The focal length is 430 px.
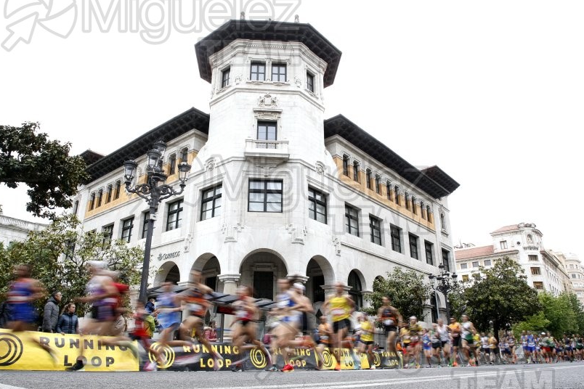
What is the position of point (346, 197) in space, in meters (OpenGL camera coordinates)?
(3.65, -0.21, -28.95)

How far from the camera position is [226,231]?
23.3 metres

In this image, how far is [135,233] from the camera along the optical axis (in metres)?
30.5

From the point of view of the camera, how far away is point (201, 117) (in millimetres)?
28644

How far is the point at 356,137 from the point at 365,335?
65.3 feet

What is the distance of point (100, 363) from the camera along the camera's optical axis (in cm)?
1115

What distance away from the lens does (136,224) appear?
30.8 metres

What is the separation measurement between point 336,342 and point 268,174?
15318mm

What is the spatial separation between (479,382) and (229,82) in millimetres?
24258

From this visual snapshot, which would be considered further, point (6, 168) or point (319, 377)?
point (6, 168)

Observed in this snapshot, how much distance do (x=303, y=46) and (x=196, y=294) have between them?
75.6 ft

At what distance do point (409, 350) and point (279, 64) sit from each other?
19313mm

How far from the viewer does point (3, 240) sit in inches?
1609

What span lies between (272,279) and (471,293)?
1657cm

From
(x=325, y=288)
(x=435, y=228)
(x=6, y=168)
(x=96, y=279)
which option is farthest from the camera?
(x=435, y=228)

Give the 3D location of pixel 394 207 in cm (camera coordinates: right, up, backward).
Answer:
(808, -105, -3401)

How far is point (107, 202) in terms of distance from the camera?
115 feet

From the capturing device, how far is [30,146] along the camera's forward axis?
1418 centimetres

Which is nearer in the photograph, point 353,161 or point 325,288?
point 325,288

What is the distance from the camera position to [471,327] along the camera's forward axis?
18.2 metres

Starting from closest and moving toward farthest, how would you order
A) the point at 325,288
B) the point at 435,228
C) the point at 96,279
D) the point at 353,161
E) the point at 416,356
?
1. the point at 96,279
2. the point at 416,356
3. the point at 325,288
4. the point at 353,161
5. the point at 435,228

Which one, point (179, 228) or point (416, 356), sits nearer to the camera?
point (416, 356)

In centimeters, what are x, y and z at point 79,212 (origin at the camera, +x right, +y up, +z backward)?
(-1892, -157, -3769)
